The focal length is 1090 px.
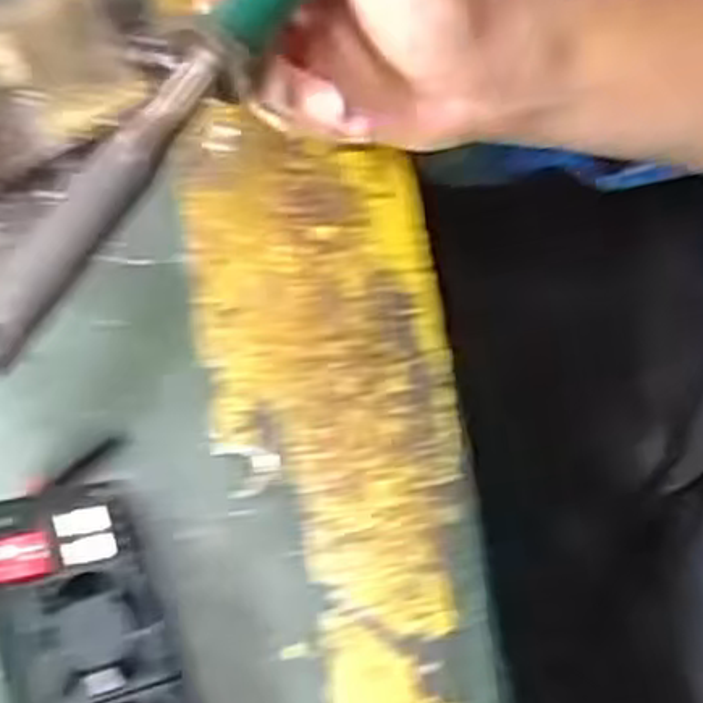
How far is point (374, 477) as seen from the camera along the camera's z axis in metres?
0.396

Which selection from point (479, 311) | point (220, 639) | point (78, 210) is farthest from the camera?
point (479, 311)

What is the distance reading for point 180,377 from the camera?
40.6cm

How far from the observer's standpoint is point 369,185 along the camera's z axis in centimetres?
43.8

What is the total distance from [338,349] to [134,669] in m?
0.140

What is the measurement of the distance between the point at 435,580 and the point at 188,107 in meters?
0.182

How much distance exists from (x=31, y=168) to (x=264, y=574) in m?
0.182

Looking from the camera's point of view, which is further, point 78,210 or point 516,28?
point 516,28

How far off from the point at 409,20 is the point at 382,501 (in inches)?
6.59

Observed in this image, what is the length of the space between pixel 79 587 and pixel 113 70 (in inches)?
8.48

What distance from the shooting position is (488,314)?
0.571 m

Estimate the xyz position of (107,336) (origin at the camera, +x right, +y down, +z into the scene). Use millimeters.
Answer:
(-93, -6, 409)

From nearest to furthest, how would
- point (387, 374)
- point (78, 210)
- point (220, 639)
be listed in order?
point (78, 210), point (220, 639), point (387, 374)

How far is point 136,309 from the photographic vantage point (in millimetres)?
414

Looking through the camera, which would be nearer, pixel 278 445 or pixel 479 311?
pixel 278 445

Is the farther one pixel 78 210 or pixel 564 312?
pixel 564 312

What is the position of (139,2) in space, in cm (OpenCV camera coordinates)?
(-9.1, -15.0, 45.9)

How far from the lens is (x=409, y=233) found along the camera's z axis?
17.01 inches

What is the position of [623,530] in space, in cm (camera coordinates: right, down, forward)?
(11.9, 7.9, 49.3)

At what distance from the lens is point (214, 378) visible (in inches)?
16.01

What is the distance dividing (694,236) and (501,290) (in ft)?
0.331

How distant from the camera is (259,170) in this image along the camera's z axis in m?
0.437

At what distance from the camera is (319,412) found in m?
0.405
